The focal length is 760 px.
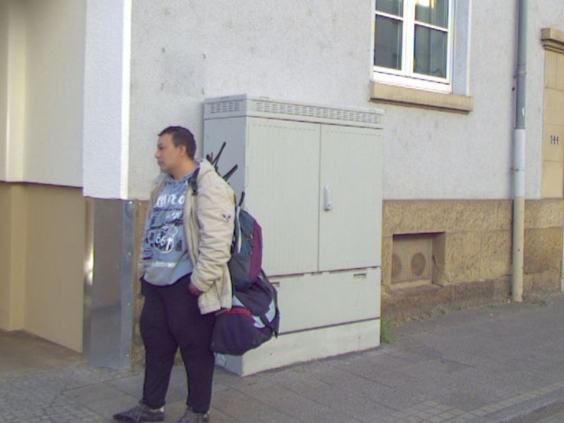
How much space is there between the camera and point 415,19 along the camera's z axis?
24.0 feet

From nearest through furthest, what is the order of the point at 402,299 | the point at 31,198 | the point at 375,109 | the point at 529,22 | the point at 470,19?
the point at 375,109 < the point at 31,198 < the point at 402,299 < the point at 470,19 < the point at 529,22

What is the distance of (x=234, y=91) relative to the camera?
530 cm

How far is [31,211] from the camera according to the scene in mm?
6402

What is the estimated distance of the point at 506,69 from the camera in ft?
26.4

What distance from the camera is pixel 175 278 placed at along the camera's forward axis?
401 cm

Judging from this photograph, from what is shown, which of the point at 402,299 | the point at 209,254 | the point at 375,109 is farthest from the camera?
the point at 402,299

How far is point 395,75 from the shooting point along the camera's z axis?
23.5ft

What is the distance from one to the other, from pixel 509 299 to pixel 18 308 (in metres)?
4.92

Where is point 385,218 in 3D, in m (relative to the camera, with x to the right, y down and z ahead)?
(0.94, 0.06, 6.83)

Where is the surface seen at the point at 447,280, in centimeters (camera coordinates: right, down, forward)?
(165, 66, 755)

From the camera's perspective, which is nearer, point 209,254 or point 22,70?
point 209,254

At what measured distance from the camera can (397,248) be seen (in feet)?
23.8

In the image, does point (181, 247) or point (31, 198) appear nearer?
point (181, 247)

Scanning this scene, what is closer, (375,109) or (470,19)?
(375,109)

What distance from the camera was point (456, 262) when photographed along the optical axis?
7.55 metres

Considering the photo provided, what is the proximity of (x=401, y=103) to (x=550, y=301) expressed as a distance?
2828 millimetres

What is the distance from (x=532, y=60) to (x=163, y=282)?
5.90m

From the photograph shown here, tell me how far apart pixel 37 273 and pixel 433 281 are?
146 inches

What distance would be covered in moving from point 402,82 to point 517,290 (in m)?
2.65

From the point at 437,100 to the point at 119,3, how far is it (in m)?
3.37

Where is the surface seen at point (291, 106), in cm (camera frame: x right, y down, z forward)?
(7, -71, 534)

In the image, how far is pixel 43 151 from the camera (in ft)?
19.8
